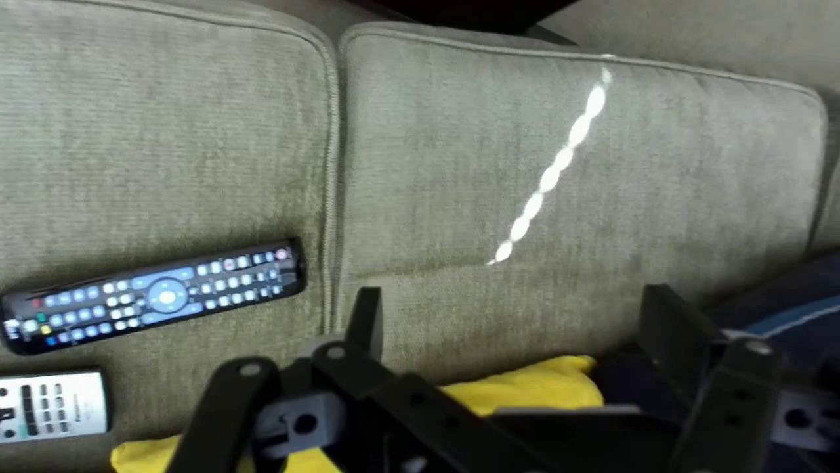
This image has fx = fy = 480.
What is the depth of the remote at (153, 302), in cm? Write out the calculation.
Actual size ≈ 4.5 cm
Opposite edges: (147, 267), (158, 325)
Apparent size = √((158 − 147)² + (325 − 267)²) = 59 px
Depth = focal length × actual size ÷ apparent size = 480 × 4.5 ÷ 59 = 36.6 cm
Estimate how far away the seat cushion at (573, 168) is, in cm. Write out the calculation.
Actual size ≈ 30.3 cm
Opposite edges: (550, 355), (588, 53)
Apparent size = √((588 − 550)² + (355 − 53)²) = 304 px
Depth = focal length × actual size ÷ apparent size = 480 × 30.3 ÷ 304 = 47.8 cm
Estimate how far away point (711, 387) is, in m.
0.094
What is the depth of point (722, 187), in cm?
52.3
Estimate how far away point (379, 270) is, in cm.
43.1
